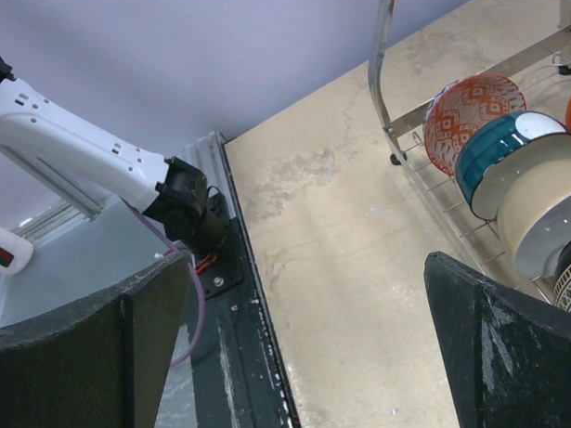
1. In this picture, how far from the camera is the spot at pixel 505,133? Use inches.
13.4 in.
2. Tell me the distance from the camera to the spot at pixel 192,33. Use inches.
27.9 in.
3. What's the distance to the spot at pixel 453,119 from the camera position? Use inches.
16.3 in.
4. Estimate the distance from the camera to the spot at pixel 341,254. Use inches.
20.7 in.
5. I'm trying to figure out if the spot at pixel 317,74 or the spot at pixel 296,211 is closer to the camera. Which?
The spot at pixel 296,211.
